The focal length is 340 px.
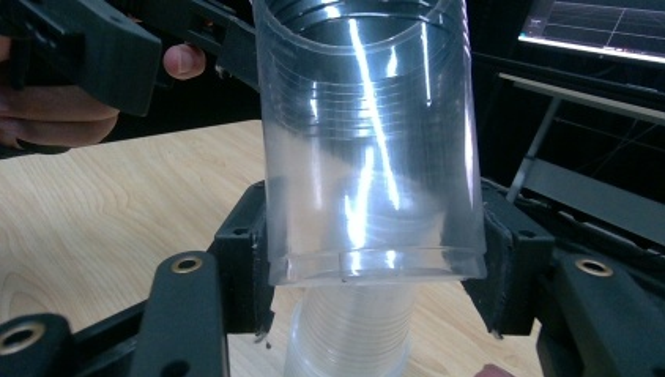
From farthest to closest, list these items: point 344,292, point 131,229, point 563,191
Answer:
point 563,191, point 131,229, point 344,292

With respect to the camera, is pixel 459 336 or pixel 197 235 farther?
pixel 197 235

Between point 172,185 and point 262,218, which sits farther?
point 172,185

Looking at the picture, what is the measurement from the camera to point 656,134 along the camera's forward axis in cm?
136.9

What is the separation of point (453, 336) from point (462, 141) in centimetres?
30.4

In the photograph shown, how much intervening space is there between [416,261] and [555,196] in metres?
1.768

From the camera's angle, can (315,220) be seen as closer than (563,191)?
Yes

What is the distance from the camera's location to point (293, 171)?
7.2 centimetres

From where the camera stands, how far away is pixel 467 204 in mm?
72

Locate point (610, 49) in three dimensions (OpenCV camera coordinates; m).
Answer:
(1.003, -0.500, 1.227)

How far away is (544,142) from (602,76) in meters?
0.321

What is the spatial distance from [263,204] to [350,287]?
0.277 ft

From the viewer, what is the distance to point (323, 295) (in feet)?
0.545

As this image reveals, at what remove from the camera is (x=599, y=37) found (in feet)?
4.055

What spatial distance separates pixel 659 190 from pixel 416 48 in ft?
6.309

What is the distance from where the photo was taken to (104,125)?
6.95 inches

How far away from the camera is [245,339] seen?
0.928 ft

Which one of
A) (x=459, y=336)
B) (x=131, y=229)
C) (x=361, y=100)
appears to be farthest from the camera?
(x=131, y=229)

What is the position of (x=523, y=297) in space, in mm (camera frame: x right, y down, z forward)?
(41, 23, 72)

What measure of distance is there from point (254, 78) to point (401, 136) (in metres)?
0.120

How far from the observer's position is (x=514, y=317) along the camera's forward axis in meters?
0.074

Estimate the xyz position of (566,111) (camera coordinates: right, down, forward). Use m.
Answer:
(1.045, -0.344, 1.518)

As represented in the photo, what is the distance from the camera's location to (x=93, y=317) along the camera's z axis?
0.913 feet
